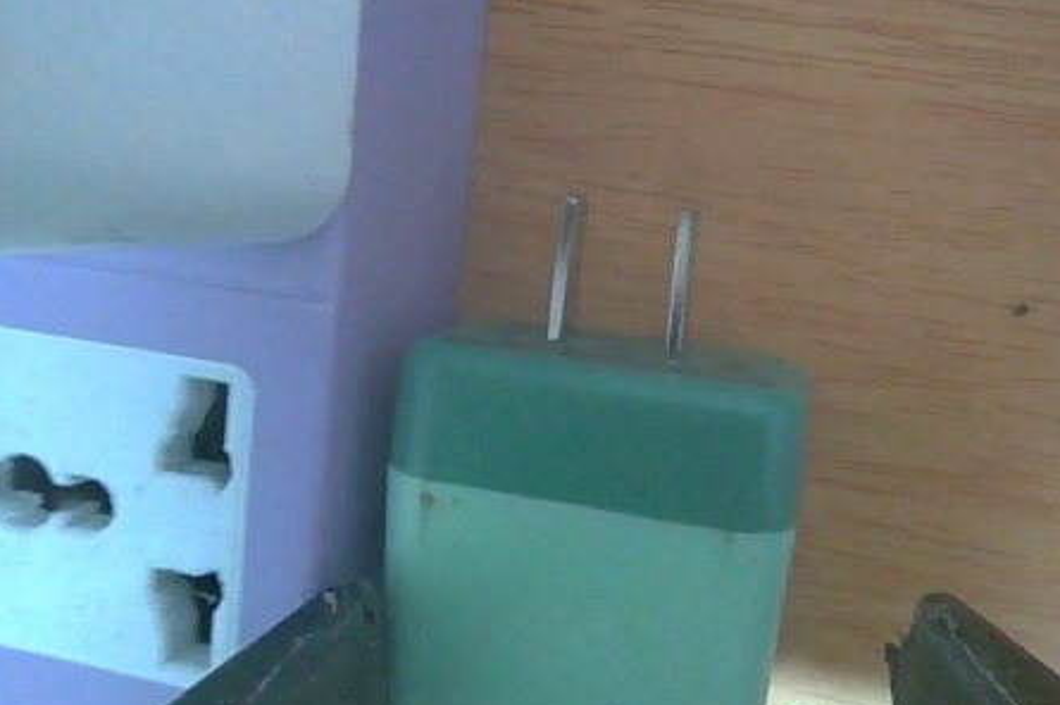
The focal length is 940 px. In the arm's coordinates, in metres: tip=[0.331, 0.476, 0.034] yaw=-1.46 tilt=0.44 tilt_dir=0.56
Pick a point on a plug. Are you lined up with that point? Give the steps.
Plug: pixel (591, 568)
Going straight down, the gripper lands at: (642, 643)
Gap right in the picture ≈ -0.003 m
Gap up in the picture ≈ 0.009 m
Picture right, in the arm's axes = (cos(yaw), sin(yaw)) = (cos(-1.46), sin(-1.46)) = (0.111, -0.994)
Picture up, in the arm's axes = (-sin(yaw), cos(yaw)) = (0.994, 0.111)
Move = gap right × picture right + gap up × picture up = -0.003 × (0.111, -0.994) + 0.009 × (0.994, 0.111) = (0.009, 0.004) m
Target = tip + move = (0.331, 0.476) + (0.009, 0.004) = (0.340, 0.480) m
Distance to move = √(0.009² + 0.004²) = 0.010 m
Lined up (within 0.02 m)? 0.010 < 0.02, so yes
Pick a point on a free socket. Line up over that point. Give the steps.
Free socket: pixel (101, 508)
Going straight down, the gripper lands at: (642, 643)
Gap right in the picture ≈ -0.055 m
Gap up in the picture ≈ 0.013 m
Picture right, in the arm's axes = (cos(yaw), sin(yaw)) = (cos(-1.46), sin(-1.46)) = (0.111, -0.994)
Picture up, in the arm's axes = (-sin(yaw), cos(yaw)) = (0.994, 0.111)
Move = gap right × picture right + gap up × picture up = -0.055 × (0.111, -0.994) + 0.013 × (0.994, 0.111) = (0.007, 0.056) m
Target = tip + move = (0.331, 0.476) + (0.007, 0.056) = (0.338, 0.532) m
Distance to move = √(0.007² + 0.056²) = 0.056 m
Lined up to begin with (within 0.02 m)? 0.056 ≥ 0.02, so no
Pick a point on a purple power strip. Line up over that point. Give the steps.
Purple power strip: pixel (425, 58)
Going straight down, the gripper lands at: (642, 643)
Gap right in the picture ≈ -0.024 m
Gap up in the picture ≈ 0.060 m
Picture right, in the arm's axes = (cos(yaw), sin(yaw)) = (cos(-1.46), sin(-1.46)) = (0.111, -0.994)
Picture up, in the arm's axes = (-sin(yaw), cos(yaw)) = (0.994, 0.111)
Move = gap right × picture right + gap up × picture up = -0.024 × (0.111, -0.994) + 0.060 × (0.994, 0.111) = (0.057, 0.031) m
Target = tip + move = (0.331, 0.476) + (0.057, 0.031) = (0.388, 0.507) m
Distance to move = √(0.057² + 0.031²) = 0.065 m
Lined up to begin with (within 0.02 m)? 0.065 ≥ 0.02, so no
